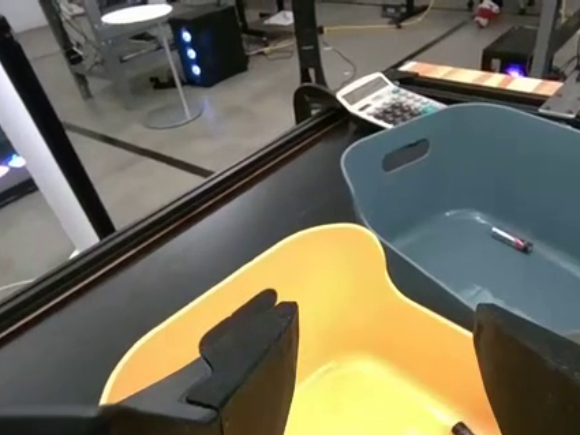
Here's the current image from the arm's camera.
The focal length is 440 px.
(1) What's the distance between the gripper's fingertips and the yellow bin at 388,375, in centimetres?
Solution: Around 25.4 centimetres, I'd say.
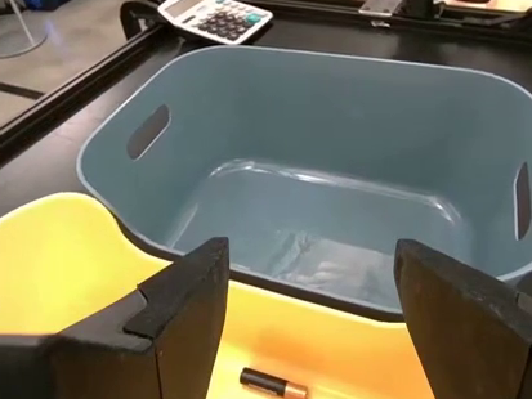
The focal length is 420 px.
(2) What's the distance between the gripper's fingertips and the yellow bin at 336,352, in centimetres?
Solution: Around 15.0 centimetres, I'd say.
